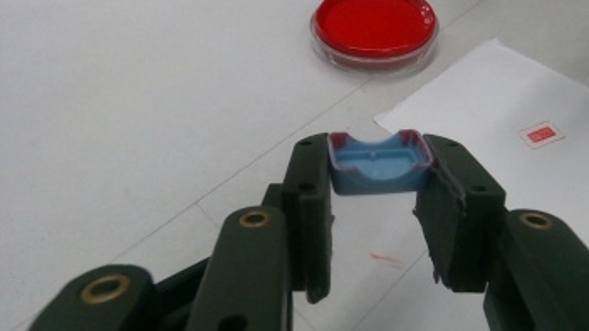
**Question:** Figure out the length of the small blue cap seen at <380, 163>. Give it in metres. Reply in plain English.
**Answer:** The real-world length of the small blue cap seen at <380, 163> comes to approximately 0.02m.

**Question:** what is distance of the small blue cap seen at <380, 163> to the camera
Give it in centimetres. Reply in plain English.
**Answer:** The small blue cap seen at <380, 163> sits 9cm from the camera.

